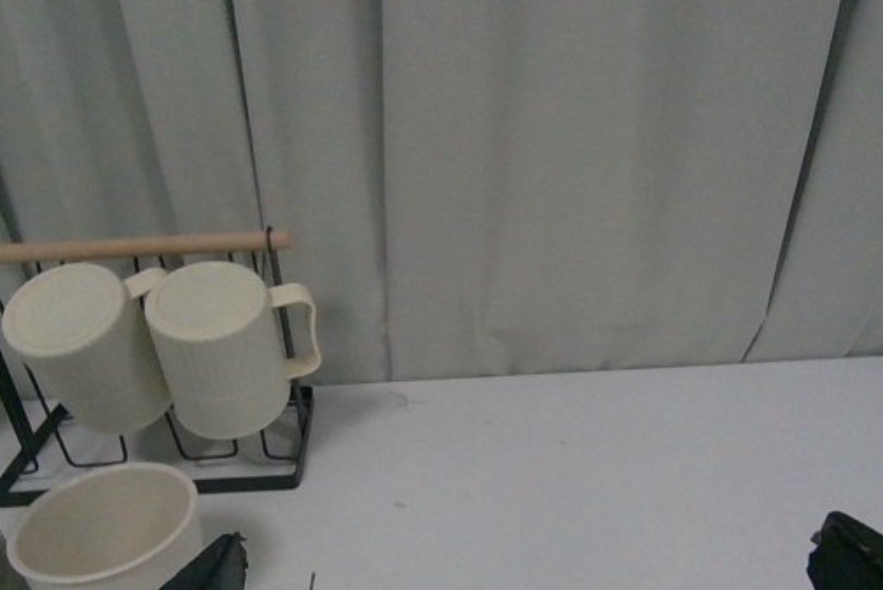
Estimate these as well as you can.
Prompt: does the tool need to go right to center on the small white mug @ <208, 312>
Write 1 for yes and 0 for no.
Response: 0

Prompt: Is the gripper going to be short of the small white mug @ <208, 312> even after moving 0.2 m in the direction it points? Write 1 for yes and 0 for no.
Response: 1

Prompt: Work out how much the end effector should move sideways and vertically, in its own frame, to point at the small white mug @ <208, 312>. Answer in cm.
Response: You'd move 15.5 cm left and 10.9 cm down.

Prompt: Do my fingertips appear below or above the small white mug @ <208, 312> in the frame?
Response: In the frame, the fingertips are below the small white mug @ <208, 312>.

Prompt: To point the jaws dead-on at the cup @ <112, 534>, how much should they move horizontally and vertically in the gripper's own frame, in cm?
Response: Shift 21.0 cm left and 22.0 cm down.

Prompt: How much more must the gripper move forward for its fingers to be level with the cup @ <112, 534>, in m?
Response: The cup @ <112, 534>: 0.240 m.

